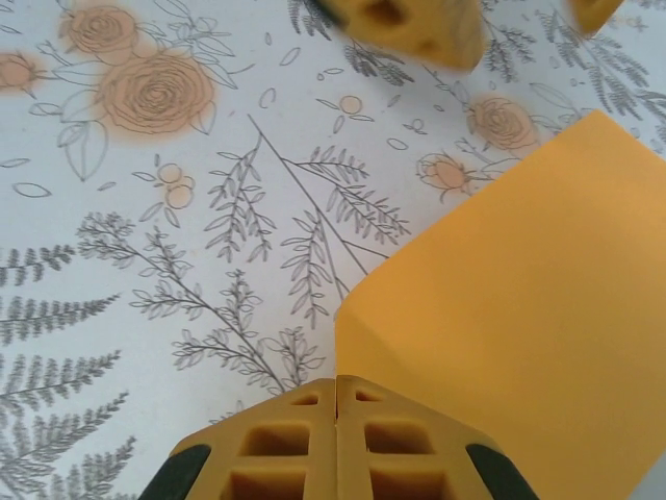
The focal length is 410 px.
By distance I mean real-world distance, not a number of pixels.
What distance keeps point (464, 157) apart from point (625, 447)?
0.112 metres

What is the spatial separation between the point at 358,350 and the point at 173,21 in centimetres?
15.9

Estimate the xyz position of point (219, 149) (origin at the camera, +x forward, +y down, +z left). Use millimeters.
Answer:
(155, -38, 43)

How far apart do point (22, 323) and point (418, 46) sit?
14.2cm

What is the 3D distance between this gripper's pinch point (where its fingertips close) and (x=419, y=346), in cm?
4.8

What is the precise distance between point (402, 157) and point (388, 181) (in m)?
0.013

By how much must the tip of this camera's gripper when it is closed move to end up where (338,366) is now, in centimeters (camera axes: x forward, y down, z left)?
(3.5, 0.2, -0.1)

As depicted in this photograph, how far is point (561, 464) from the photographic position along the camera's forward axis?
12.3 cm

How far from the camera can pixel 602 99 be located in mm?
184

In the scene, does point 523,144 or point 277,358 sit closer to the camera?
point 277,358

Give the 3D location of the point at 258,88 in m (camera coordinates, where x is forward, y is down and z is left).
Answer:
(0.167, -0.066, 0.031)

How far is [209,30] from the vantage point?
0.177m

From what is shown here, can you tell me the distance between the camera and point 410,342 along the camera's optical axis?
133 millimetres

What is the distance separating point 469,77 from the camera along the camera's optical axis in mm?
181

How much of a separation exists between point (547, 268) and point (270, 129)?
0.380 feet

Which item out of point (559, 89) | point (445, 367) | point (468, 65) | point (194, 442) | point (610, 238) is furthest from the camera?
point (559, 89)

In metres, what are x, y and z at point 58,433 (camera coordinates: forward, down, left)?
(0.115, 0.052, 0.078)

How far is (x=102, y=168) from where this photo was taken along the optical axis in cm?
14.7

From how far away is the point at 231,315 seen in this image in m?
0.132

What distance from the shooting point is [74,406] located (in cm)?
11.8

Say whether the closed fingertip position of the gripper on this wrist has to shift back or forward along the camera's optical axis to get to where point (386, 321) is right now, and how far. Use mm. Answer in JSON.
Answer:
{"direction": "forward", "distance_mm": 41}

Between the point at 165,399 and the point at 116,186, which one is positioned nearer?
the point at 165,399

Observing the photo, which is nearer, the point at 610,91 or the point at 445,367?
the point at 445,367

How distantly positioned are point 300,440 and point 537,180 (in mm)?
139

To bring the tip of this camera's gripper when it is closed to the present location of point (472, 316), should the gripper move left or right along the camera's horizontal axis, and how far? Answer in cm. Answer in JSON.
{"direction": "right", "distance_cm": 4.6}

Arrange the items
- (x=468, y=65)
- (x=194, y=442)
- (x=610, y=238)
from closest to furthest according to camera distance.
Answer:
(x=194, y=442)
(x=468, y=65)
(x=610, y=238)

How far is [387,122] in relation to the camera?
6.58 inches
